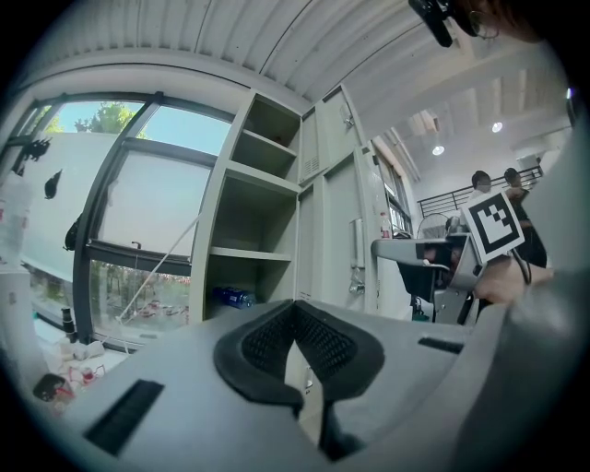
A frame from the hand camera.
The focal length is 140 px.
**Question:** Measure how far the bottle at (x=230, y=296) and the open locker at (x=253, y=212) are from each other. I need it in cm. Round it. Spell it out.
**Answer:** forty-five centimetres

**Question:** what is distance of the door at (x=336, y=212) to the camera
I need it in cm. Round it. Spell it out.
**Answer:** thirty-four centimetres

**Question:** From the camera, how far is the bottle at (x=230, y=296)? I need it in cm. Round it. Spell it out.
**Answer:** forty-seven centimetres

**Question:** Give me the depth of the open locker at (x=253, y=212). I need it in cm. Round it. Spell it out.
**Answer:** seventy-five centimetres

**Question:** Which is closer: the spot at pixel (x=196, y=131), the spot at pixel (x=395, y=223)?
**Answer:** the spot at pixel (x=196, y=131)

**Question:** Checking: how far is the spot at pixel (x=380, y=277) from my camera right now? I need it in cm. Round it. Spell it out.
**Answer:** seventy-three centimetres

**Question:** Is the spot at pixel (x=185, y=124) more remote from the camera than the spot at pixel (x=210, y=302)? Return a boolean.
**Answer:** true

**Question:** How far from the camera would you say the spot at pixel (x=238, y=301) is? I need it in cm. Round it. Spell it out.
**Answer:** forty-six centimetres

